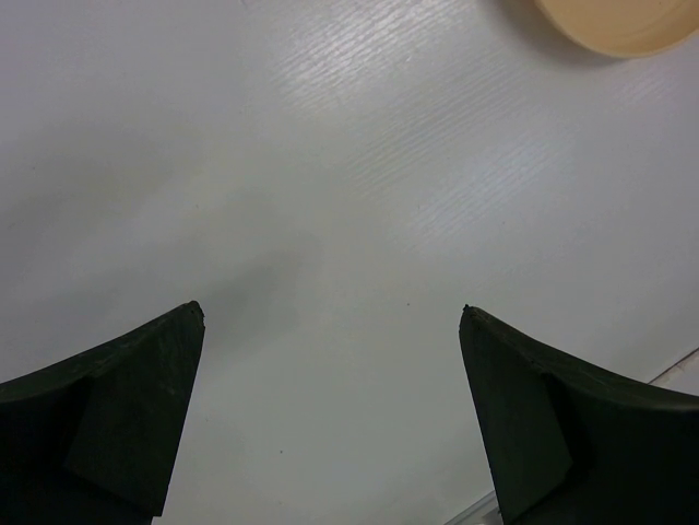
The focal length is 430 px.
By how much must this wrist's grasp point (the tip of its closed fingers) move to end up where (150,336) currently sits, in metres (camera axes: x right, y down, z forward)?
(-0.046, 0.000, -0.040)

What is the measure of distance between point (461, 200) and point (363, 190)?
7.4 cm

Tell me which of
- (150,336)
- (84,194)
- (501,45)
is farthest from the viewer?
(501,45)

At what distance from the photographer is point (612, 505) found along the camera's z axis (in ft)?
0.226

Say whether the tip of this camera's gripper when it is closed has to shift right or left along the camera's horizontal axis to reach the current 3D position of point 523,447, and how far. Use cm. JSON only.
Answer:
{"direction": "right", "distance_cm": 4.5}

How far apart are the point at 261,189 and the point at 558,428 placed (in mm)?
223

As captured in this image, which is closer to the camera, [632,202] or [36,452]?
[36,452]

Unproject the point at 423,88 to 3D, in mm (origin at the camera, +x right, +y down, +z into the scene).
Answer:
(44, -111, 271)

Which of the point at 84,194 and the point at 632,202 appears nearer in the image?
the point at 84,194

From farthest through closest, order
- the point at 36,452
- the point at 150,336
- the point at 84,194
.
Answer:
the point at 84,194 > the point at 150,336 > the point at 36,452

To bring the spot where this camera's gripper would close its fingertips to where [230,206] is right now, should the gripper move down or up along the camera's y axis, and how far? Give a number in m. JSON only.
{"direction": "up", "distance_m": 0.054}

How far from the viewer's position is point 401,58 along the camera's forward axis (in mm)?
261

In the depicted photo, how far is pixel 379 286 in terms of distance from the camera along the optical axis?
0.310 m

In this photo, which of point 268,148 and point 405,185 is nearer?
point 268,148

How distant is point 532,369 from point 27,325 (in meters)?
0.289

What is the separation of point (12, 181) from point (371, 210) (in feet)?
0.680

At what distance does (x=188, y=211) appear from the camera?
26.0cm

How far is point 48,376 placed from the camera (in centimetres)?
8.3

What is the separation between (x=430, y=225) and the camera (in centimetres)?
30.4

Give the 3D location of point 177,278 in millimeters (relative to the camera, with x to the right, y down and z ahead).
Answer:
(-112, 10, 271)

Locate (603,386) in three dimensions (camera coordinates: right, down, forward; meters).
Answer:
(0.046, 0.023, 0.078)

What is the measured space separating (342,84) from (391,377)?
218 mm

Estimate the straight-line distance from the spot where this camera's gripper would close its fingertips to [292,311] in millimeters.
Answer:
154

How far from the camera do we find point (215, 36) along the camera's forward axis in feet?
0.766

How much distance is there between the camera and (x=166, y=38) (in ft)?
0.748

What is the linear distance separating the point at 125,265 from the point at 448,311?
229mm

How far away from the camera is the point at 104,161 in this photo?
0.785 ft
